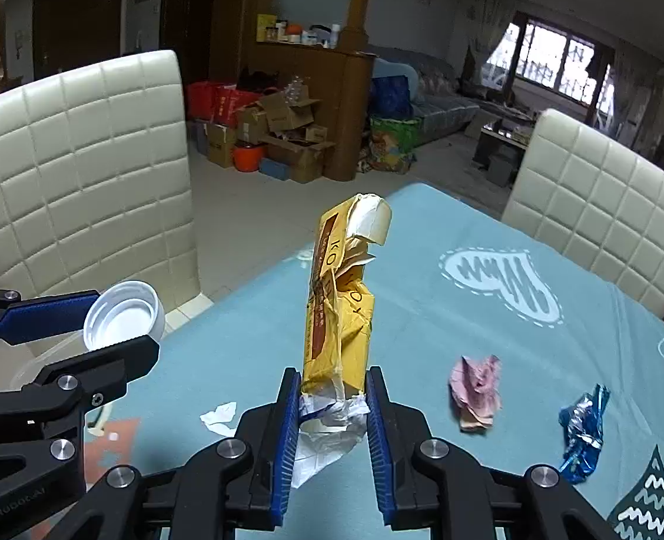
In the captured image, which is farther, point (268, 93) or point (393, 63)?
point (393, 63)

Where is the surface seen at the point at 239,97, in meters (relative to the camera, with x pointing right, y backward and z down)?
(-0.590, -2.100, -1.116)

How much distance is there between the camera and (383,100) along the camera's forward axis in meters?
2.414

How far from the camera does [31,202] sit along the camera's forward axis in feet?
1.242

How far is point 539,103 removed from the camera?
14.660 feet

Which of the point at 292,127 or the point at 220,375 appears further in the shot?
the point at 292,127

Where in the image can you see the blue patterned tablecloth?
(470, 455)

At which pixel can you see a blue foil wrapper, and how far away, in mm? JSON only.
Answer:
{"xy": [582, 432], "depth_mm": 217}

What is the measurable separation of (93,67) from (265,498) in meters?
0.589

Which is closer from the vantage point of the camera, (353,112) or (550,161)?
(550,161)

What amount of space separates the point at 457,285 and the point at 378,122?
2254mm

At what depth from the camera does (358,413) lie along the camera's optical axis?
96 millimetres

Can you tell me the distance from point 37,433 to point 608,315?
0.551 m

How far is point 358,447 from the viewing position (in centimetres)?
22.5

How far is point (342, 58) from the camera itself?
1895 millimetres

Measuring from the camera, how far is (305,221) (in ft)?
6.242

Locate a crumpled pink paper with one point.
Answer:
[477,394]

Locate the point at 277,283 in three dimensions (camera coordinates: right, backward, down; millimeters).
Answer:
(-52, -349, 13)

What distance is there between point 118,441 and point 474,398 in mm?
263

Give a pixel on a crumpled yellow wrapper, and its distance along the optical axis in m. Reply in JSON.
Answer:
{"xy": [340, 300], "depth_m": 0.113}

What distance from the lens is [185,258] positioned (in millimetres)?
661

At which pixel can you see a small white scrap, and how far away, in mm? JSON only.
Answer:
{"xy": [219, 416], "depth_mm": 229}
